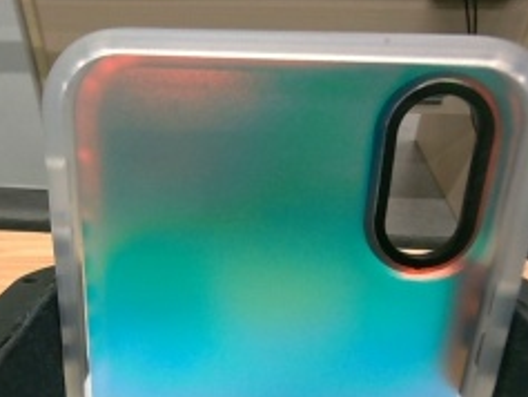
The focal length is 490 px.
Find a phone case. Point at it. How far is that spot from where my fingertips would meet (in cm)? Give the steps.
Where the fingertips would meet: pixel (259, 288), depth ≈ 11.2 cm
Phone case: pixel (270, 335), depth ≈ 8.0 cm
Forward = object depth − fingertip depth = 8.0 − 11.2 = -3.2 cm
Right of the fingertips ≈ -0.1 cm
Down from the fingertips ≈ 0.6 cm
Straight-line distance = √(forward² + right² + down²) = √((-3.2)² + (-0.1)² + 0.6²) = 3.3 cm
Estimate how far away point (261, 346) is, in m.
0.081
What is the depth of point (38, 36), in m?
1.173
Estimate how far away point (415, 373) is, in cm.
8.1
